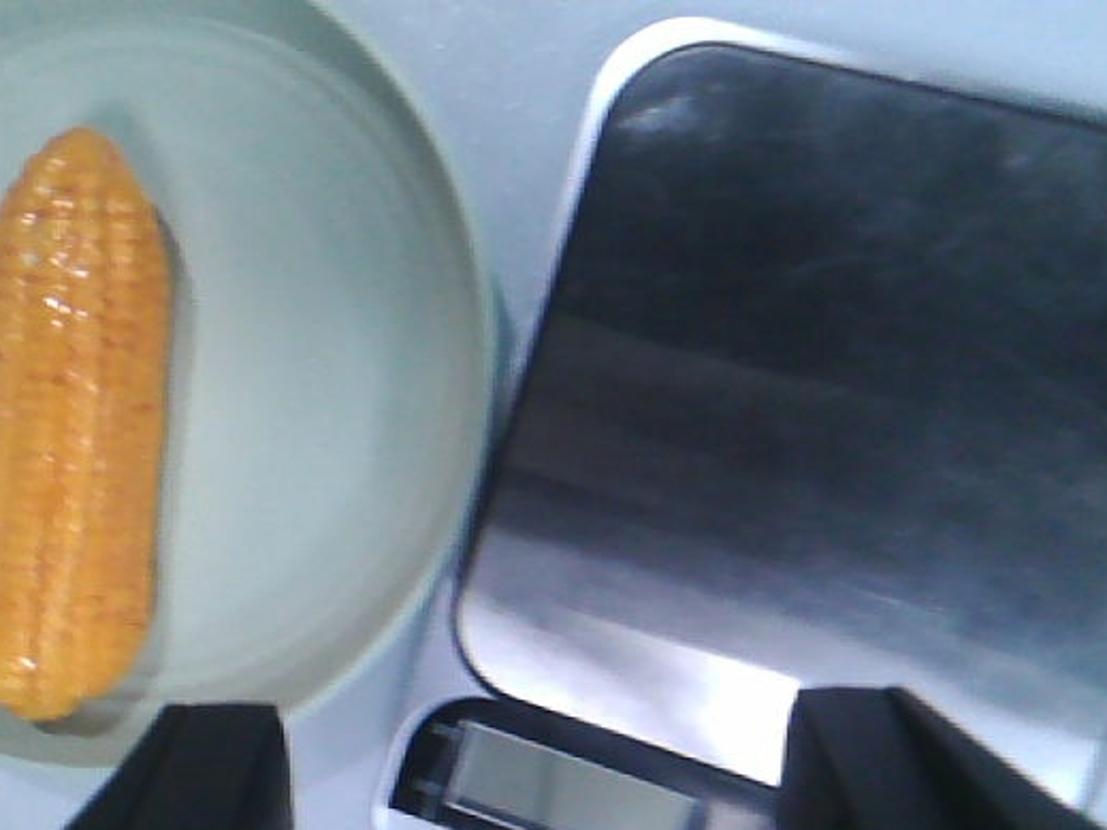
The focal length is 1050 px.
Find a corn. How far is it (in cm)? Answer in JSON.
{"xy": [50, 581], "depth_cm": 23.7}
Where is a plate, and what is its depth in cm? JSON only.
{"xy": [333, 310], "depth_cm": 25.9}
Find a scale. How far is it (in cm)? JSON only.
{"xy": [854, 421], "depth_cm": 21.1}
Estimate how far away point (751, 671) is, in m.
0.22
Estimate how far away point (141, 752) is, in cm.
10.1
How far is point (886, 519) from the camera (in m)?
0.21
